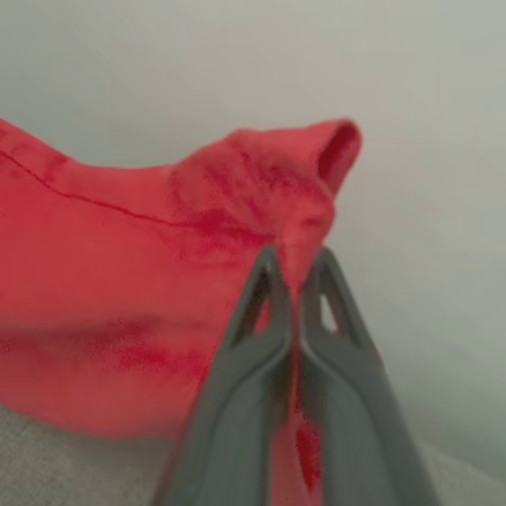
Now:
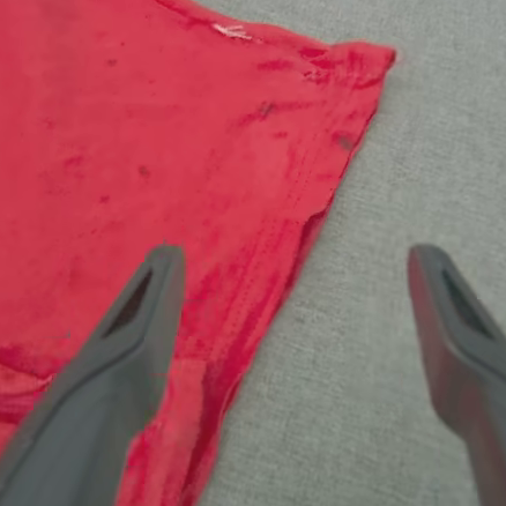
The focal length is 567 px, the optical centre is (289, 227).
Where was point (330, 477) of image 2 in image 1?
out of view
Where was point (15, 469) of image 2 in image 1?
on the gripper
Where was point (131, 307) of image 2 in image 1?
on the gripper
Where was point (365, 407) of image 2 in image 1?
out of view
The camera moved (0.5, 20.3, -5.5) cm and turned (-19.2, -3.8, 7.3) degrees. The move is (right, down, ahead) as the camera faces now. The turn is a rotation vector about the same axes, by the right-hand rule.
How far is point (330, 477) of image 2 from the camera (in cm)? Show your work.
Match in image 1: out of view, so can't triangulate
Depth: about 18.5 cm
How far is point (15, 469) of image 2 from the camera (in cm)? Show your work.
Match in image 1: it moves with the camera, so can't triangulate
Depth: about 6.3 cm
